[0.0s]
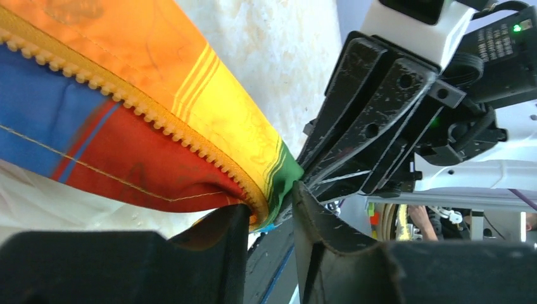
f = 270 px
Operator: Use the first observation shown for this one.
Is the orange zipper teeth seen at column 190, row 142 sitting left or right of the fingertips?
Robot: left
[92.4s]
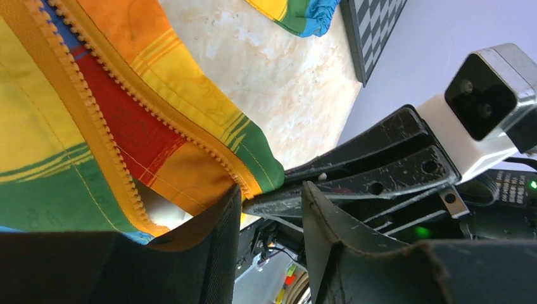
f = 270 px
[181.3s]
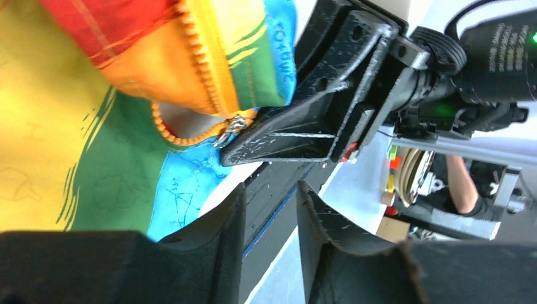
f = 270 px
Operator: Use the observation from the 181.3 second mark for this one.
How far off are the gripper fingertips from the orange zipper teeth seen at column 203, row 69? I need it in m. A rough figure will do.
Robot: 0.08
